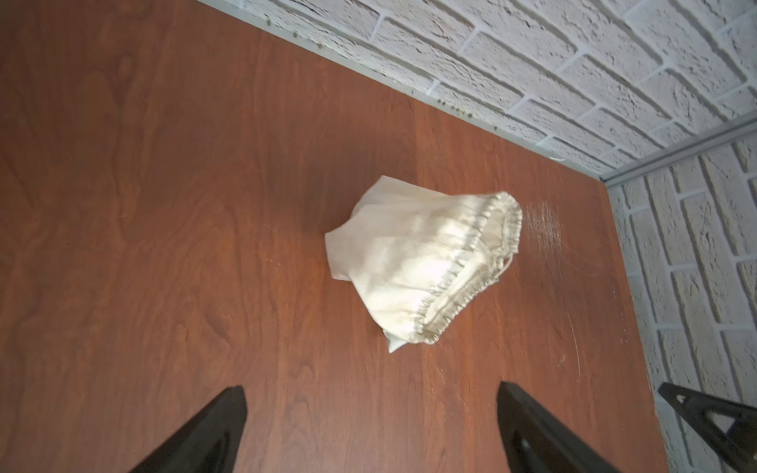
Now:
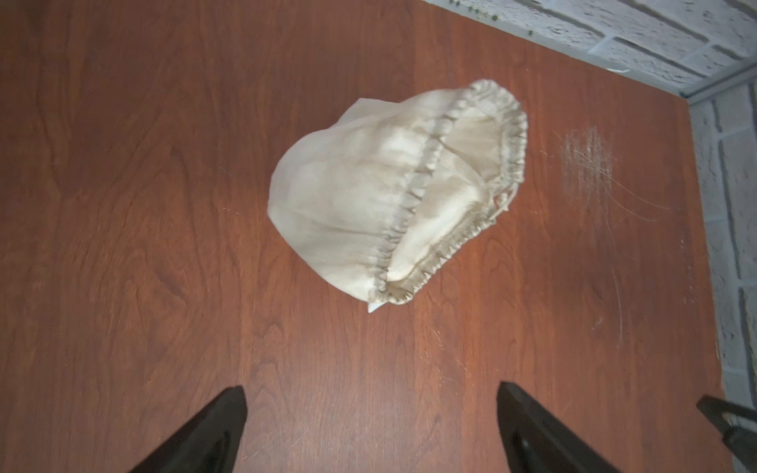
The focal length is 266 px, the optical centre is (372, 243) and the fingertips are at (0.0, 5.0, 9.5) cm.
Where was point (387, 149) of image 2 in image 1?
[443, 233]
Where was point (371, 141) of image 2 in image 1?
[429, 225]
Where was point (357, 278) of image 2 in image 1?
[401, 322]
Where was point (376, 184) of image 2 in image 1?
[435, 255]
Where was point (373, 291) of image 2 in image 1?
[412, 333]
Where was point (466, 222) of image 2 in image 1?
[476, 278]
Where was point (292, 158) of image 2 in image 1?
[358, 228]
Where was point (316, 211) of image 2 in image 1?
[387, 272]
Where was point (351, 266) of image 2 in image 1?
[398, 313]
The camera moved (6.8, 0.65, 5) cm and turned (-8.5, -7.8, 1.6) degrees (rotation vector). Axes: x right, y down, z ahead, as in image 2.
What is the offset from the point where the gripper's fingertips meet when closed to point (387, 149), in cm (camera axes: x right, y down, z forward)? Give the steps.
Match in image 1: (443, 233)
Lens distortion: small
Without the rotation = (443, 233) rotated by (8.5, 7.8, -1.6) degrees = (484, 189)
Disparity in x = 484 - 387 = 97 px
Pixels from centre = 484 - 372 = 112 px
Depth = (focal length × move right - pixels from centre × move ahead) / disparity = (266 × 6.8 - 112 × 5) / 97 = (1808.8 - 560) / 97 = 1248.8 / 97 = 12.9 cm
Right of the camera ≈ 0.7 cm
Down from the camera ≈ -4.3 cm
From the fingertips = (right, down, depth) - fingertips = (0.7, -4.3, 12.9) - (0.0, 5.0, 9.5) = (0.7, -9.3, 3.4) cm
Between the fingers? no
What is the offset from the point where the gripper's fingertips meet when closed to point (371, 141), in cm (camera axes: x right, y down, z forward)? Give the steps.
Match in image 1: (429, 225)
Lens distortion: small
Without the rotation = (429, 225) rotated by (8.5, 7.8, -1.6) degrees = (469, 181)
Disparity in x = 469 - 371 = 98 px
Pixels from centre = 469 - 372 = 97 px
Depth = (focal length × move right - pixels from centre × move ahead) / disparity = (266 × 6.8 - 97 × 5) / 98 = (1808.8 - 485) / 98 = 1323.8 / 98 = 13.5 cm
Right of the camera ≈ 0.0 cm
Down from the camera ≈ -4.9 cm
From the fingertips = (right, down, depth) - fingertips = (0.0, -4.9, 13.5) - (0.0, 5.0, 9.5) = (0.0, -9.9, 4.0) cm
Between the fingers? no
